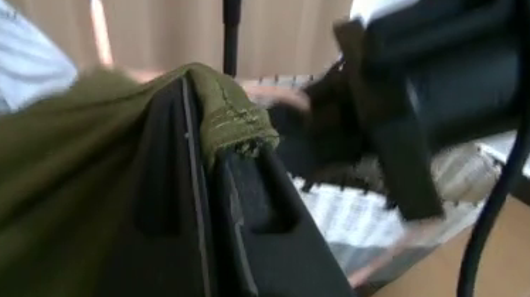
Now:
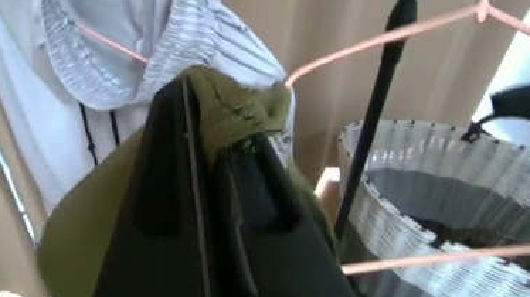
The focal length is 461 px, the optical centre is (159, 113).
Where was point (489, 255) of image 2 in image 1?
[351, 190]
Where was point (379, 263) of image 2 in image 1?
hidden
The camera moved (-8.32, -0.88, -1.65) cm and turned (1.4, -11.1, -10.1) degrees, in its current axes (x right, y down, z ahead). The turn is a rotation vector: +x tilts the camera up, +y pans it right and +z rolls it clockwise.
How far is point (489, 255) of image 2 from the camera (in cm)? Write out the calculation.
Match in image 1: (351, 190)
Lens distortion: too large to triangulate
Depth ≈ 71.9 cm
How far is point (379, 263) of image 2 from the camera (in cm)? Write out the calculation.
Match in image 1: hidden, so can't triangulate
Depth ≈ 87.3 cm
